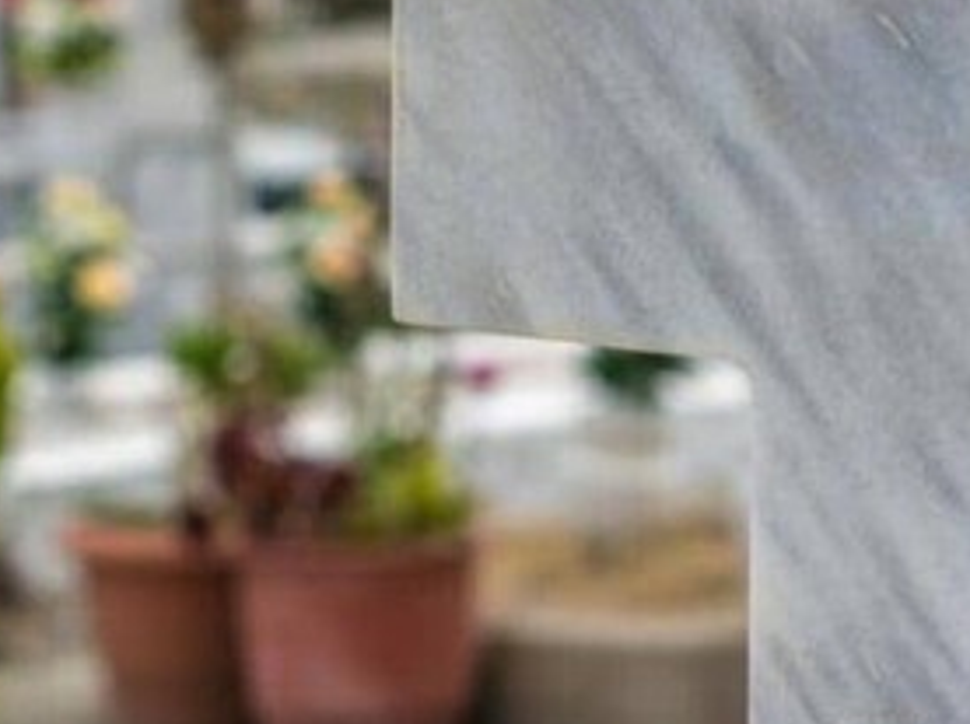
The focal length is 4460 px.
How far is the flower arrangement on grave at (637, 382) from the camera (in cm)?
1041.4
